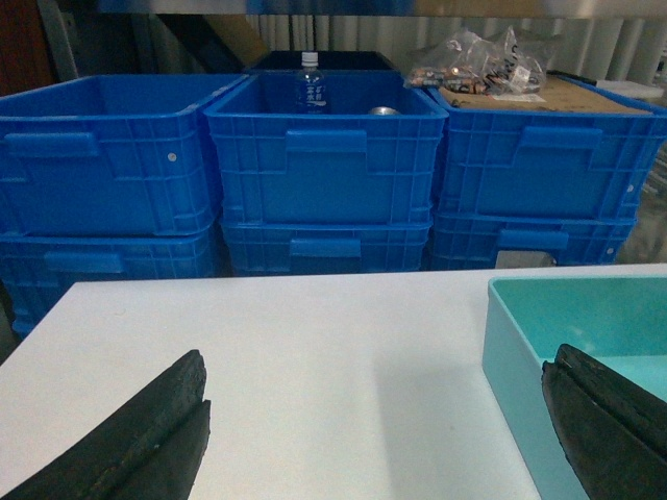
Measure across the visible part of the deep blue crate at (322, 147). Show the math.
Actual size ≈ 28.5 cm
Edges: (218, 147), (436, 147)
Size in the image = 436 - 218 = 218 px
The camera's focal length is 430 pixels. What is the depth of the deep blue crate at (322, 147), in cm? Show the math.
Distance = focal length × actual size / size in the image = 430 × 28.5 / 218 = 56.2 cm
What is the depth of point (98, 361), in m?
0.445
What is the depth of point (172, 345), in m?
0.468
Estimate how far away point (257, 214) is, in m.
0.599
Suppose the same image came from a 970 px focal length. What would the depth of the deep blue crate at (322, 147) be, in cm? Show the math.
Distance = focal length × actual size / size in the image = 970 × 28.5 / 218 = 126.8 cm
